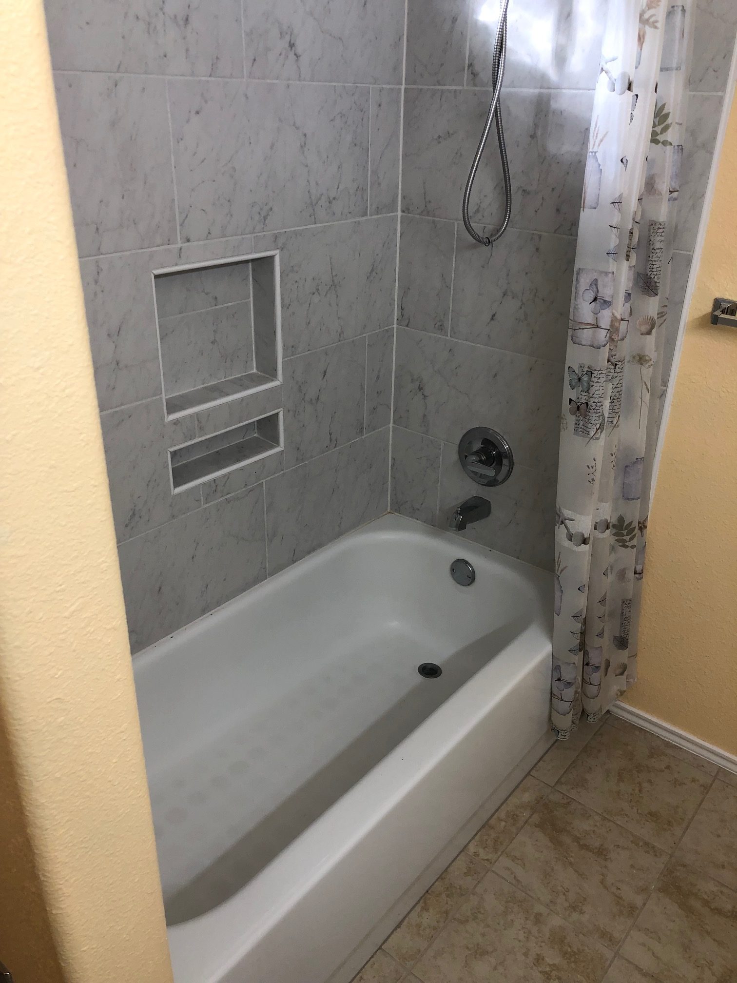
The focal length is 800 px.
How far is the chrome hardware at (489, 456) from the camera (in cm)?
221.0
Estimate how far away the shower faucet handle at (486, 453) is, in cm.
221.0
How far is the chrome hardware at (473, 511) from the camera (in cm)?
226.8
